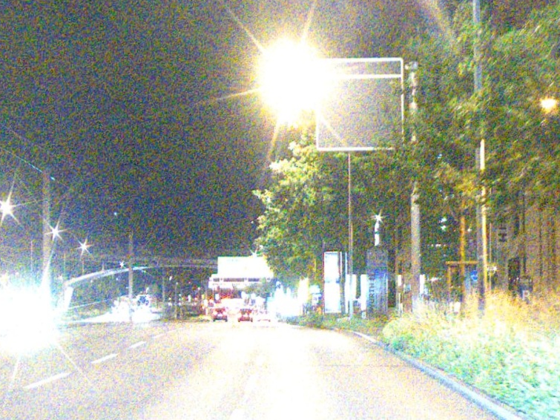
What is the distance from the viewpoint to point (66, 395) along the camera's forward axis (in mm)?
16862

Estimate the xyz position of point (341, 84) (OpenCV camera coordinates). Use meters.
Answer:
(1.70, -3.27, 33.11)

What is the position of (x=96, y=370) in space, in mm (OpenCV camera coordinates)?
(-3342, 2785, 21897)

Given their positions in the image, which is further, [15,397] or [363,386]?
[363,386]

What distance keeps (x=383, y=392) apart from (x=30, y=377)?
6074 mm

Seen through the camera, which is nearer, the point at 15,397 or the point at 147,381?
the point at 15,397

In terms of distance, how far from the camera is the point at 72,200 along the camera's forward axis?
57.9 m

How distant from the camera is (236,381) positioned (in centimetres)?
1985

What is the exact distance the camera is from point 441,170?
2590cm

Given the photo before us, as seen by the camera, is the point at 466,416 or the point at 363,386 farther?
the point at 363,386

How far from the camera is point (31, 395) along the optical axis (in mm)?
16603

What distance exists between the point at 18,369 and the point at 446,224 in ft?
35.9

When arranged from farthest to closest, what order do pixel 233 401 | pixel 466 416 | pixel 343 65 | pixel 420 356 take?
pixel 343 65 → pixel 420 356 → pixel 233 401 → pixel 466 416

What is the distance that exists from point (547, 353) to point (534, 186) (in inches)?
142

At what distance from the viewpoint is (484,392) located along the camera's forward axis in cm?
1642

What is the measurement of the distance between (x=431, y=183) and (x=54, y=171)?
33.5m

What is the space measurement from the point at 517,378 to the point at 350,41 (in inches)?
774

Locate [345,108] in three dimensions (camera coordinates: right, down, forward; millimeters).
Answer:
(1795, -2650, 33014)

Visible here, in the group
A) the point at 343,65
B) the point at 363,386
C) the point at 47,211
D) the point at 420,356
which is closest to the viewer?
the point at 363,386

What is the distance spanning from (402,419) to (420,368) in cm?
940

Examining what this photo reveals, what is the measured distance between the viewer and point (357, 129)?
32911 mm

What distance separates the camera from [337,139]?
32.9m

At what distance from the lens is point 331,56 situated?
108 ft
